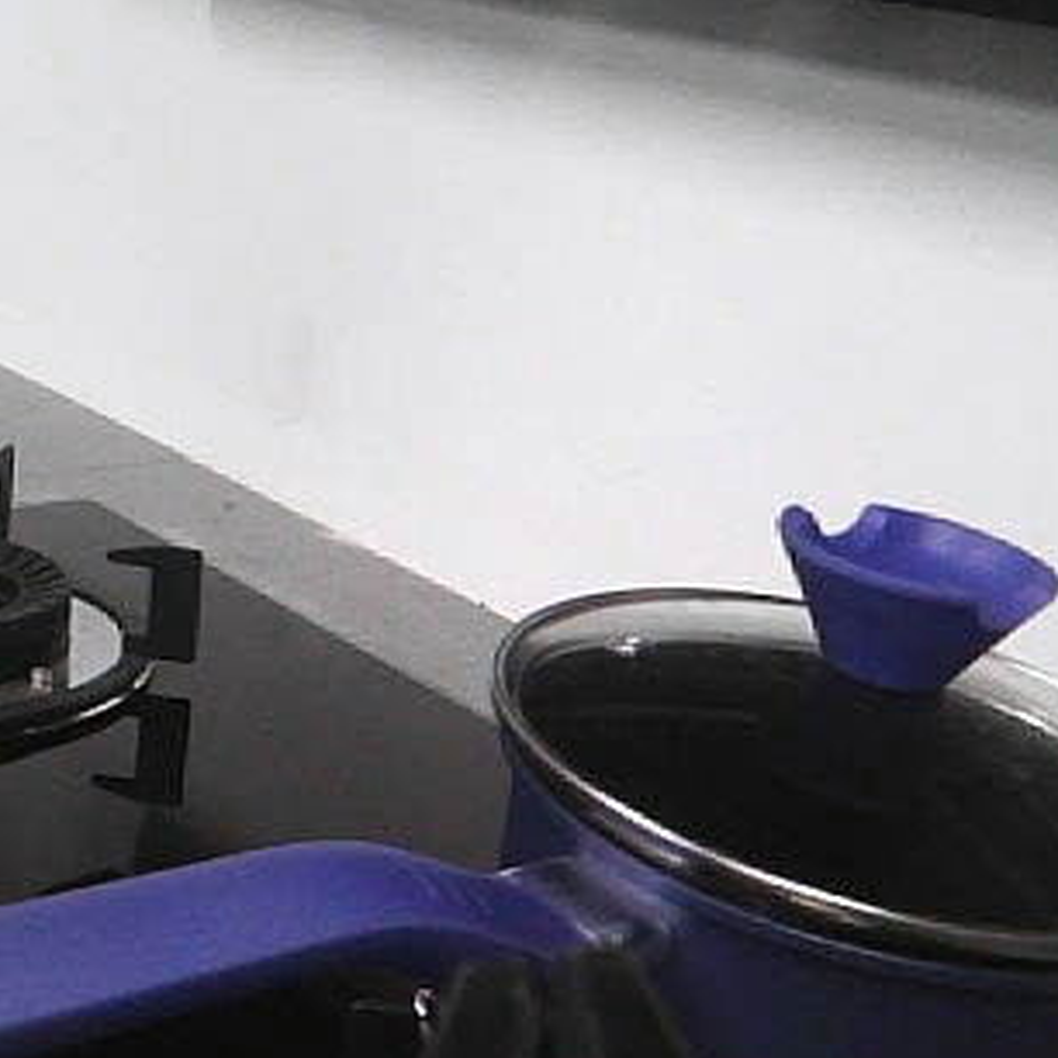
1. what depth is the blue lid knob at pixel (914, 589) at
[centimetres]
34.6 cm
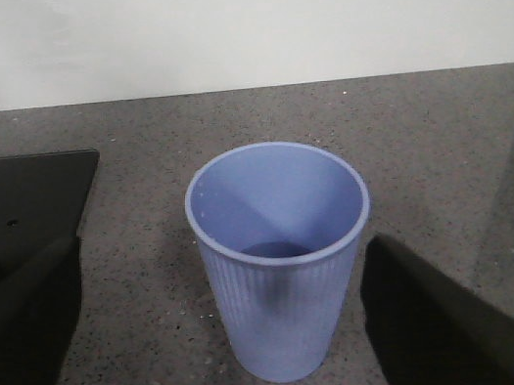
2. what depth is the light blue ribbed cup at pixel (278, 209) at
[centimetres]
26.0 cm
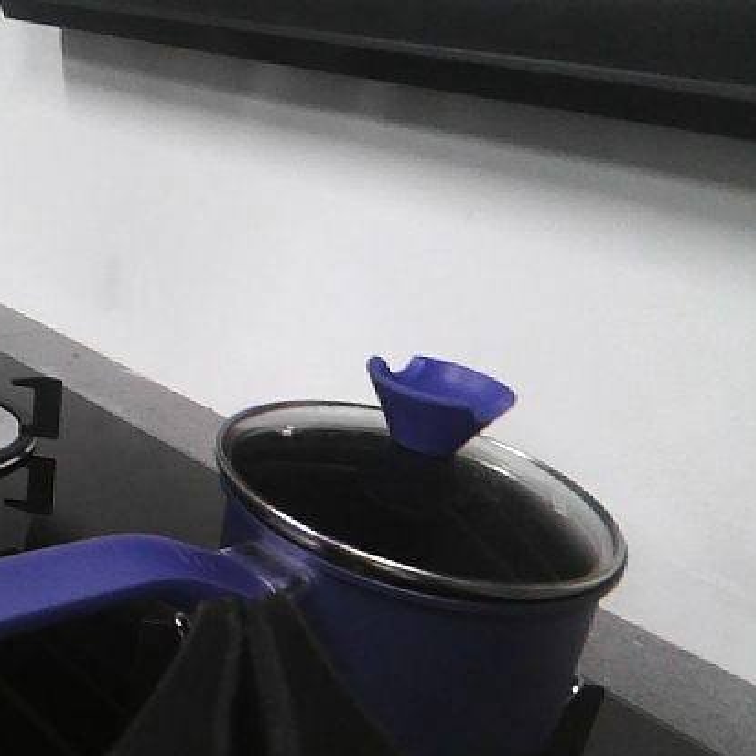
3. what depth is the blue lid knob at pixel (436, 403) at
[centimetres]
34.6 cm
